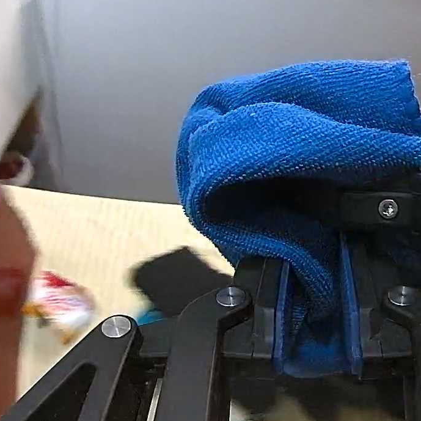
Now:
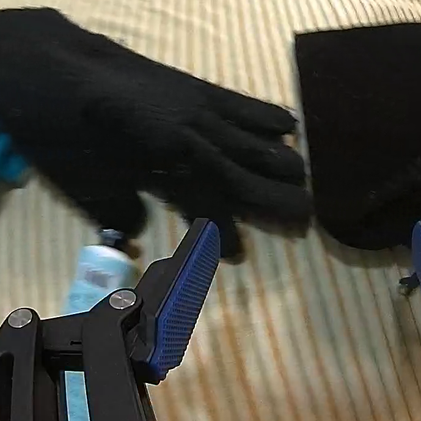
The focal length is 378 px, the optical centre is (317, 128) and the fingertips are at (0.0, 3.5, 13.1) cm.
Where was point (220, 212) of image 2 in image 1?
[326, 398]
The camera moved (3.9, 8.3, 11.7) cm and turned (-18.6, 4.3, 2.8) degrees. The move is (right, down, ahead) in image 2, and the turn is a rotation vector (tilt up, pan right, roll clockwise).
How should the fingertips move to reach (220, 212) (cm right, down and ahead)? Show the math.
In image 1: (326, 398)
Lens distortion: too large to triangulate
Depth by eye ≈ 16.1 cm
Right of the camera ≈ -4.3 cm
Down from the camera ≈ 3.7 cm
From the fingertips = (right, down, depth) − fingertips = (-4.3, 3.7, 16.1) − (0.0, 3.5, 13.1) = (-4.3, 0.2, 3.0) cm
Is that point where the fingertips would close? no
